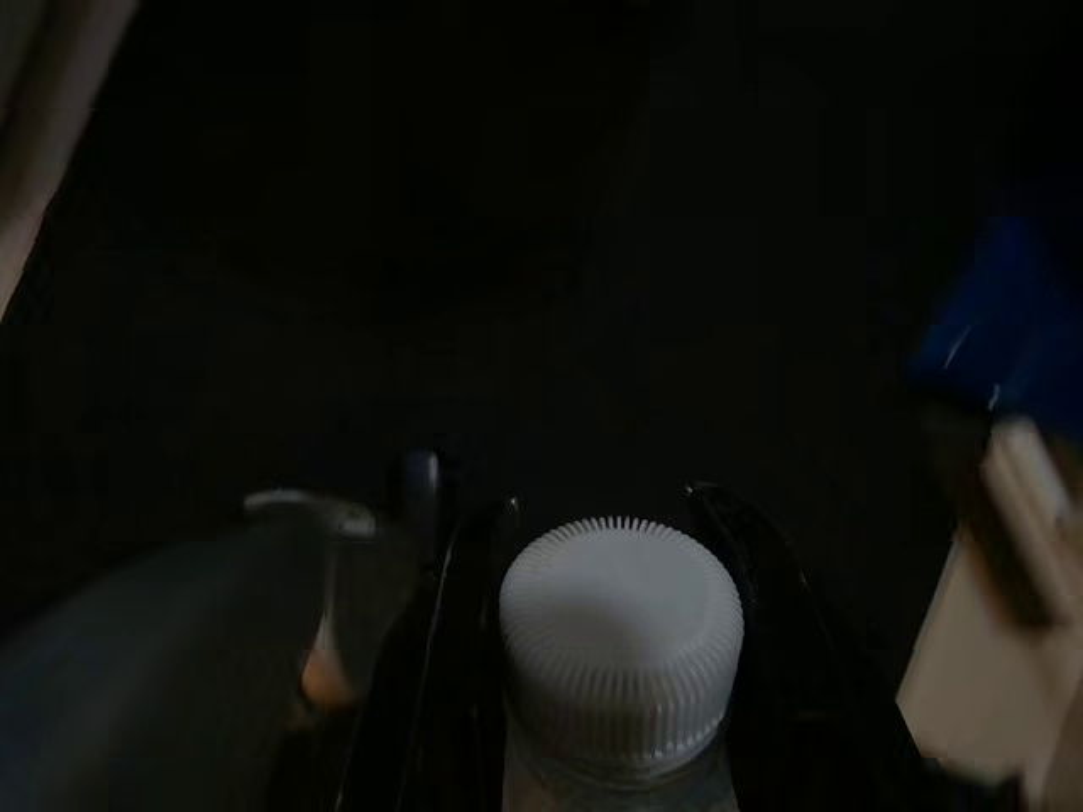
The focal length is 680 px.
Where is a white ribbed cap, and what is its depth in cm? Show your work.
Position in the image: (621, 626)
Edges: (509, 658), (742, 638)
Size in the image = √((742 - 509)² + (658 - 638)²) = 234 px
Actual size ≈ 2.4 cm
Depth = focal length × actual size / size in the image = 680 × 2.4 / 234 = 7.0 cm
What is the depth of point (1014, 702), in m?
0.625
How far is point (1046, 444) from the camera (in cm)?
62.8
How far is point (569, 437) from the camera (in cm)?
63.9
